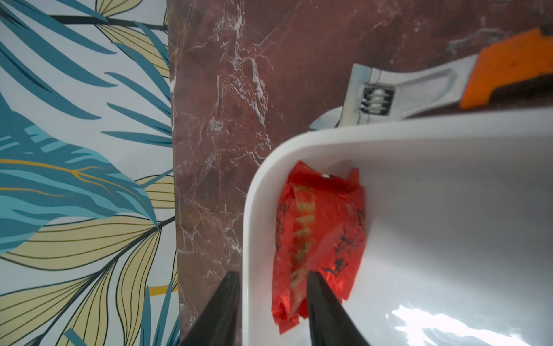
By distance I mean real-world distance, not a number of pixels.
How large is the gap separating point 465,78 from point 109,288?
1.632ft

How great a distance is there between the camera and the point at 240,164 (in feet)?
0.720

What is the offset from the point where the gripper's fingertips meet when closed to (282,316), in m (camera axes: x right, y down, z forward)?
(0.006, 0.030, 0.019)

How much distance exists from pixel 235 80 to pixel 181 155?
166 mm

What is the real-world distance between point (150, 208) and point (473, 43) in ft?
1.503

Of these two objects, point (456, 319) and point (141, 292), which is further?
point (141, 292)

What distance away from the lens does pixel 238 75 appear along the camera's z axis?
21.6 cm

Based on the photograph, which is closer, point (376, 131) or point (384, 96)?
point (376, 131)

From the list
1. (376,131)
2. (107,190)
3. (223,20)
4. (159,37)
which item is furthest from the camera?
(159,37)

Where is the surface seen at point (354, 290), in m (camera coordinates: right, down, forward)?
(0.058, 0.079, 0.137)

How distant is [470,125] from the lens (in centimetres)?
5.2

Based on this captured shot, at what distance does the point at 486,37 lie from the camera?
0.092m

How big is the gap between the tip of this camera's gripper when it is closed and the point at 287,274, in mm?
15

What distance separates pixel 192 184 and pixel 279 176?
9.09 inches

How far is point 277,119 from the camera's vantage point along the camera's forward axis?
0.180m

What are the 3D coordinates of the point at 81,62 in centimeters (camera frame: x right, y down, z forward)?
(-30.3, -16.1, 30.9)

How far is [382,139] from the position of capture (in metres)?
0.066

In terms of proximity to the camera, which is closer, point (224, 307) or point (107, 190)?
point (224, 307)

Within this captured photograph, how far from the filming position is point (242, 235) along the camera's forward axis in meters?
0.223

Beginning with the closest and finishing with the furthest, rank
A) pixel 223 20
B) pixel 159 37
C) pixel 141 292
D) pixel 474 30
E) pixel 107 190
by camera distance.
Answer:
pixel 474 30 < pixel 223 20 < pixel 107 190 < pixel 141 292 < pixel 159 37

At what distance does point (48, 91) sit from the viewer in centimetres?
28.3

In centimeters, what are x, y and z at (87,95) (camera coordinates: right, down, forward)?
(-29.8, -11.3, 31.5)

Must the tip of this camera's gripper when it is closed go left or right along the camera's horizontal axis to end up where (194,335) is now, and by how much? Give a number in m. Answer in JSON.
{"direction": "left", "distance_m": 0.024}

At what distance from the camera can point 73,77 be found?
30.2cm

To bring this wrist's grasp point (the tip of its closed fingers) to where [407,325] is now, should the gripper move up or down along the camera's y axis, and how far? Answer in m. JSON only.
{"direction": "down", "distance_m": 0.036}

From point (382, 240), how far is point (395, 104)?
77 millimetres

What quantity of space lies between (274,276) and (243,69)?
18.9cm
